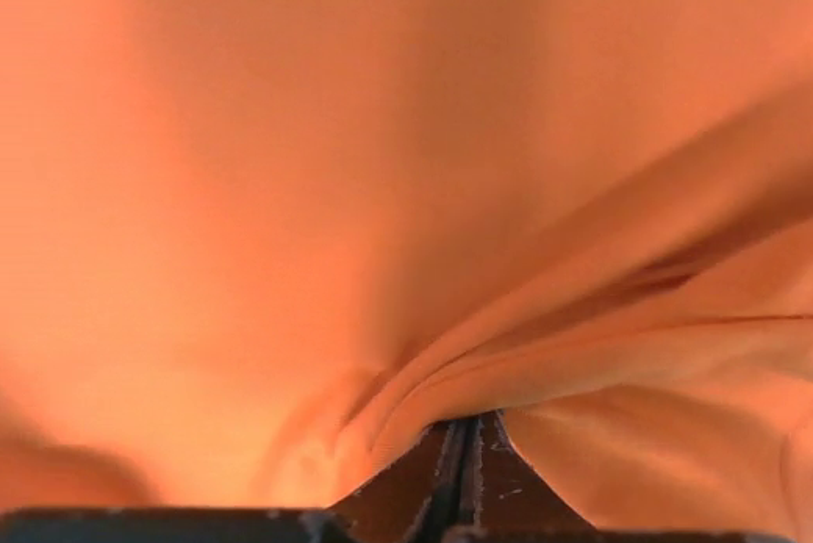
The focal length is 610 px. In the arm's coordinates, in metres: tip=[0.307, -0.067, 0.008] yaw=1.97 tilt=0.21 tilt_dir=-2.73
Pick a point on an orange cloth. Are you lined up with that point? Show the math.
Orange cloth: at (329, 205)
Spot straight below the gripper: (470, 408)
Error right in the picture ≈ -0.026 m
Error up in the picture ≈ 0.055 m
Picture right, in the arm's axes = (cos(yaw), sin(yaw)) = (cos(1.97), sin(1.97)) = (-0.389, 0.921)
Picture up, in the arm's axes = (-sin(yaw), cos(yaw)) = (-0.921, -0.389)
Move = error right × picture right + error up × picture up = -0.026 × (-0.389, 0.921) + 0.055 × (-0.921, -0.389) = (-0.041, -0.045) m
New position = tip + move = (0.307, -0.067) + (-0.041, -0.045) = (0.266, -0.112) m
Distance to move = √((-0.041)² + (-0.045)²) = 0.061 m
Lined up (within 0.02 m)? 0.061 ≥ 0.02, so no
